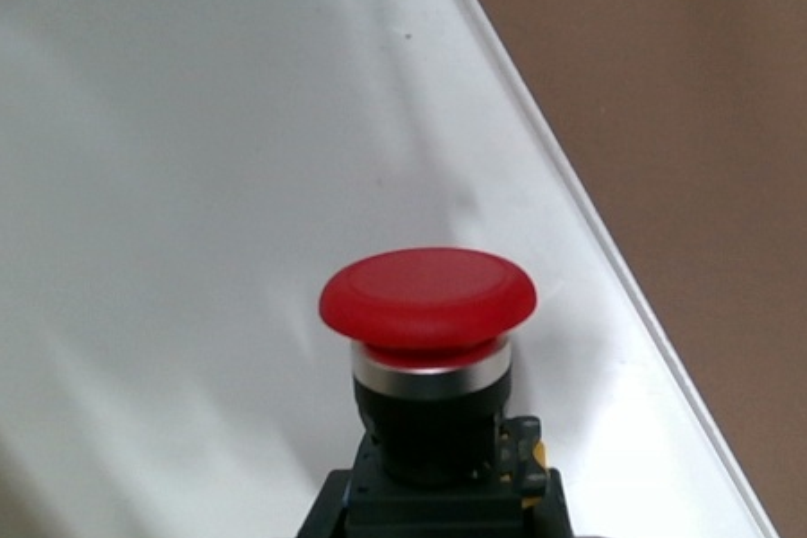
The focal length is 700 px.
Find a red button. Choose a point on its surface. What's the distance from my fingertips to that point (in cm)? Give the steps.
Where the fingertips would meet: pixel (442, 504), depth: about 16.4 cm
Red button: pixel (434, 298), depth: about 12.5 cm
Forward = object depth - fingertip depth = 12.5 - 16.4 = -3.9 cm
Right of the fingertips: about 0.1 cm
Down from the fingertips: about -5.1 cm
Total distance = sqrt(forward^2 + right^2 + down^2) = sqrt((-3.9)^2 + 0.1^2 + (-5.1)^2) = 6.4 cm
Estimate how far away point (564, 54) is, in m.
0.31
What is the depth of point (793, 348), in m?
0.33
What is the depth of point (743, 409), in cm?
33.2
